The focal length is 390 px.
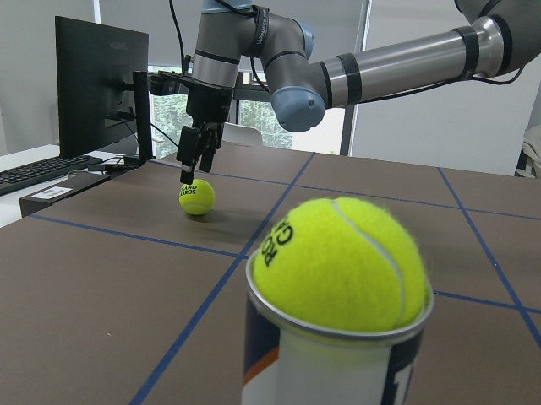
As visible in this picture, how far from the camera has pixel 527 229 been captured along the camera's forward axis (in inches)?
31.93

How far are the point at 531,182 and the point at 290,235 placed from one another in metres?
1.276

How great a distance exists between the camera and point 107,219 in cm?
70.2

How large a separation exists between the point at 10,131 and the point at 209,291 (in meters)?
2.034

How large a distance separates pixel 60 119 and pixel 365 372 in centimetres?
94.4

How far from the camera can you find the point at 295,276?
13.8cm

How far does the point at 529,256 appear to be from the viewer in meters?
0.691

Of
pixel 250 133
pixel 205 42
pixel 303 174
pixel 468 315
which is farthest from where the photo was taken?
pixel 250 133

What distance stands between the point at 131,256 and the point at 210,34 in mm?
360

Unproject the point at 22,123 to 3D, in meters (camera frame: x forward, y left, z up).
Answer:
(2.085, 1.323, 0.431)

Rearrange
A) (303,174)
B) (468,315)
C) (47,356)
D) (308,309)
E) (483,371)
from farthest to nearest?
1. (303,174)
2. (468,315)
3. (483,371)
4. (47,356)
5. (308,309)

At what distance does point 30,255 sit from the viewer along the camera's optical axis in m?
0.570

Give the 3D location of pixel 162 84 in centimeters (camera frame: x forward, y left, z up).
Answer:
(65.9, 18.1, 20.1)

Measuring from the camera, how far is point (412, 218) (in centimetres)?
82.2

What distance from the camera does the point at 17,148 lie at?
208.1cm

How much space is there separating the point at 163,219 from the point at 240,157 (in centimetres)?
51.0

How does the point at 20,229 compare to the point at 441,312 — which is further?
the point at 20,229

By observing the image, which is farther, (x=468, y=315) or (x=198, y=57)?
(x=198, y=57)

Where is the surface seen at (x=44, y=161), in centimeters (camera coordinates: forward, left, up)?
(130.9, 75.5, 14.3)

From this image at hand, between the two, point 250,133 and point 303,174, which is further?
point 250,133

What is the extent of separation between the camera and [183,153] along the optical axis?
64.4cm

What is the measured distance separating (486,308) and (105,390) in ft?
1.550

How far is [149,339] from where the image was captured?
423mm
